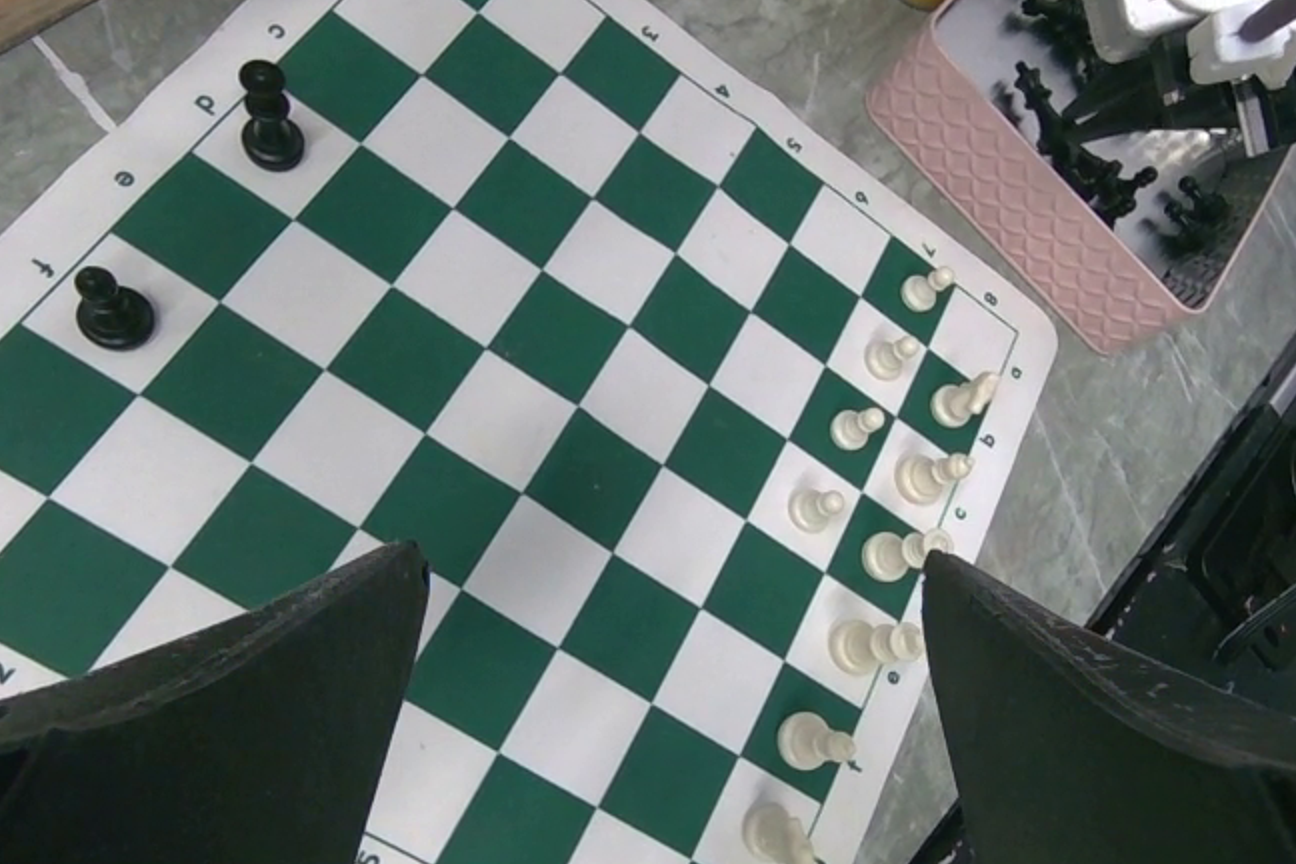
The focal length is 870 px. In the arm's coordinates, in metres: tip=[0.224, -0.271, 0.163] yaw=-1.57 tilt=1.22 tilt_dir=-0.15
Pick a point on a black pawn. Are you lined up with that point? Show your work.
Black pawn: pixel (275, 147)
Spot straight below the gripper: (517, 644)
Error right in the image ≈ -0.094 m
Error up in the image ≈ 0.152 m
Image right, in the arm's axes = (cos(yaw), sin(yaw)) = (cos(-1.57), sin(-1.57)) = (0.001, -1.000)
Image up, in the arm's axes = (-sin(yaw), cos(yaw)) = (1.000, 0.001)
Move = error right × image right + error up × image up = -0.094 × (0.001, -1.000) + 0.152 × (1.000, 0.001) = (0.152, 0.094) m
New position = tip + move = (0.224, -0.271) + (0.152, 0.094) = (0.376, -0.177) m
Length of the move = √(0.152² + 0.094²) = 0.179 m
Lined up (within 0.02 m)? 0.179 ≥ 0.02, so no
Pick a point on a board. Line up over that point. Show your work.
Board: pixel (523, 321)
Spot straight below the gripper: (517, 644)
Error right in the image ≈ -0.008 m
Error up in the image ≈ 0.111 m
Image right, in the arm's axes = (cos(yaw), sin(yaw)) = (cos(-1.57), sin(-1.57)) = (0.001, -1.000)
Image up, in the arm's axes = (-sin(yaw), cos(yaw)) = (1.000, 0.001)
Move = error right × image right + error up × image up = -0.008 × (0.001, -1.000) + 0.111 × (1.000, 0.001) = (0.111, 0.008) m
New position = tip + move = (0.224, -0.271) + (0.111, 0.008) = (0.335, -0.263) m
Length of the move = √(0.111² + 0.008²) = 0.111 m
Lined up already (within 0.02 m)? 0.111 ≥ 0.02, so no
